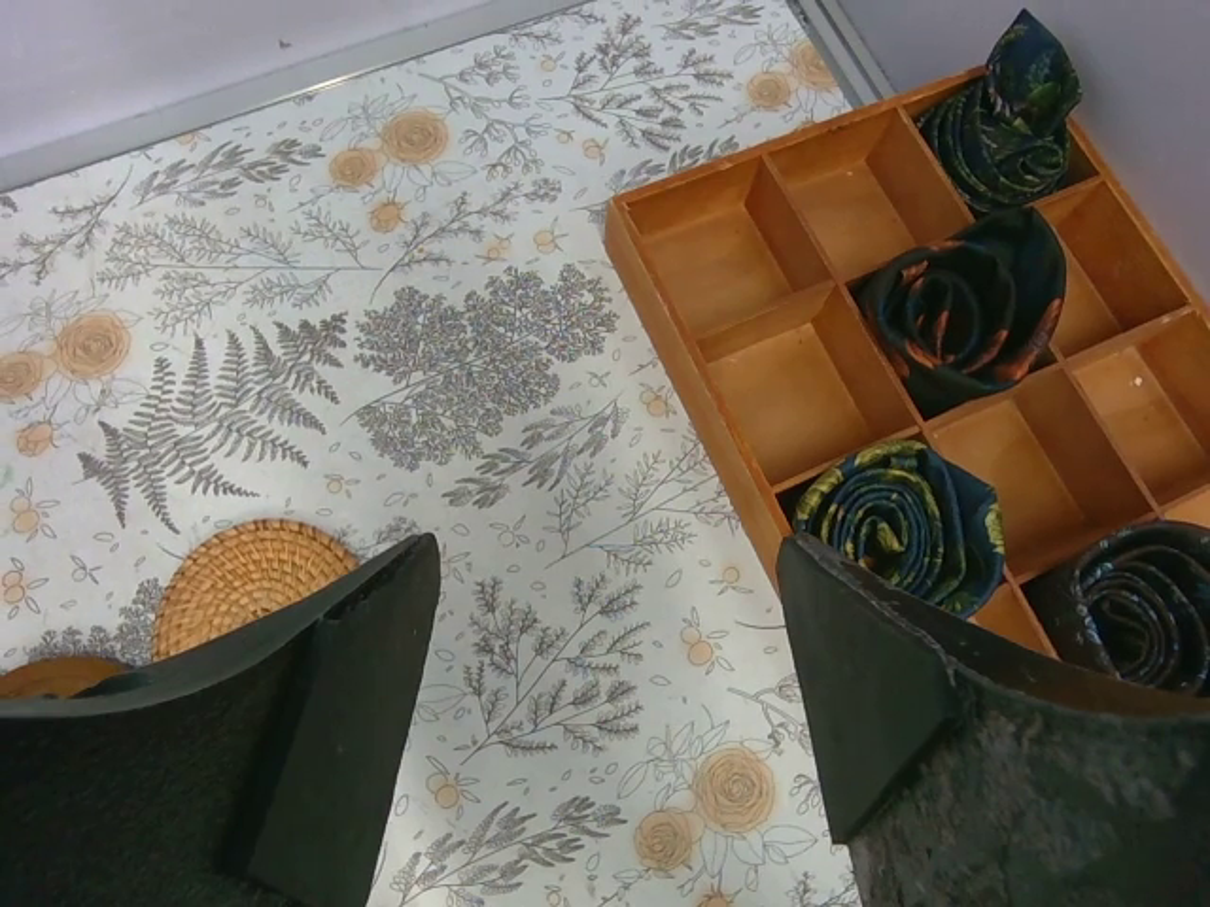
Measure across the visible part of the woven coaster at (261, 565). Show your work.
True size ≈ 8.8 cm
Edges: (159, 611), (328, 535)
Apparent size = √((328 - 159)² + (611 - 535)²) = 185 px
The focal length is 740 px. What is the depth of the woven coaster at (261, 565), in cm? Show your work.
Distance = focal length × true size / apparent size = 740 × 8.8 / 185 = 35.2 cm
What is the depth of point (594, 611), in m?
0.37
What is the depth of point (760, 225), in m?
0.42
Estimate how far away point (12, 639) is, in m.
0.36
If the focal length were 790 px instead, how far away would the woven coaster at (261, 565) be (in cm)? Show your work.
Distance = focal length × true size / apparent size = 790 × 8.8 / 185 = 37.6 cm
